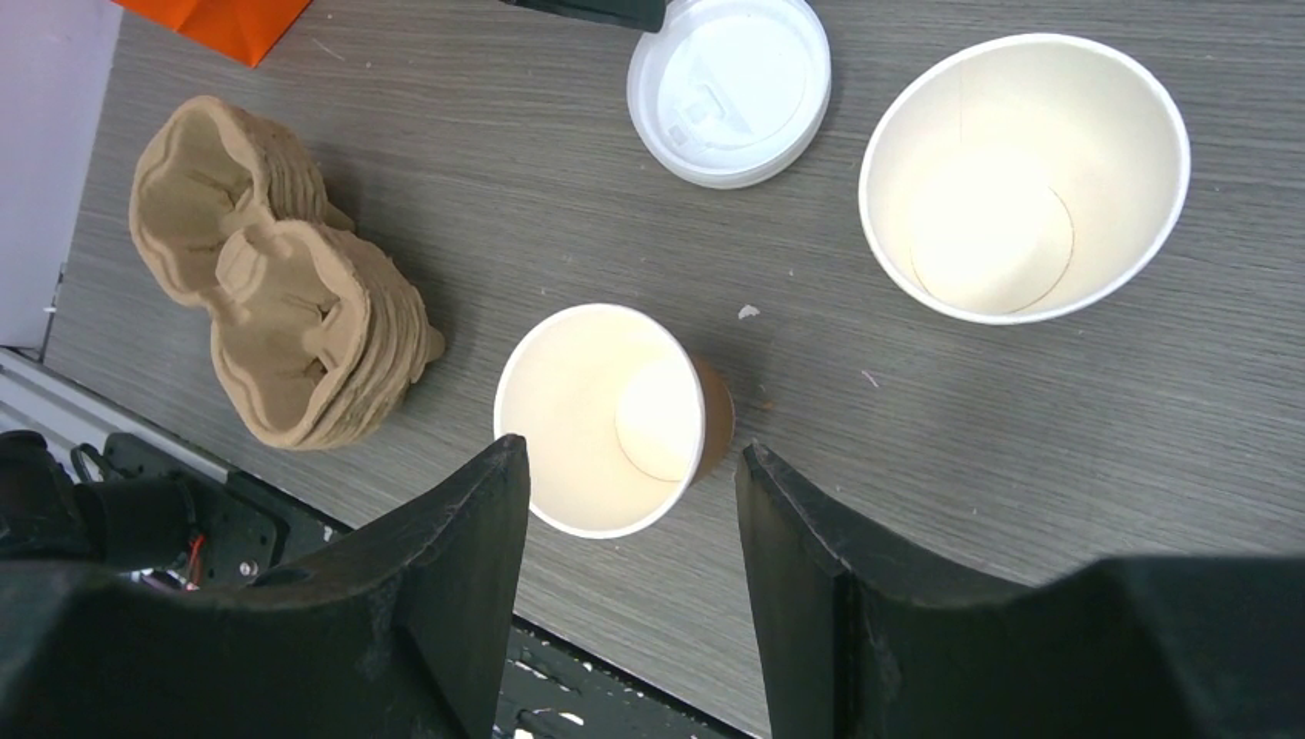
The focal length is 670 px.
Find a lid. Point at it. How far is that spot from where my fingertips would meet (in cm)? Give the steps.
Where the fingertips would meet: at (630, 458), depth ≈ 14.9 cm
Lid: at (727, 88), depth ≈ 31.0 cm
Forward = object depth − fingertip depth = 31.0 − 14.9 = 16.1 cm
Right of the fingertips ≈ 4.2 cm
Down from the fingertips ≈ -15.3 cm
Total distance = √(forward² + right² + down²) = √(16.1² + 4.2² + (-15.3)²) = 22.6 cm
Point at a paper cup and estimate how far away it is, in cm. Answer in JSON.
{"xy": [1025, 170], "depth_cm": 26.7}
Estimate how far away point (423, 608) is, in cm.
7.9
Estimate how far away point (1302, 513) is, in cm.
23.7
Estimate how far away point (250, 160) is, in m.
0.352
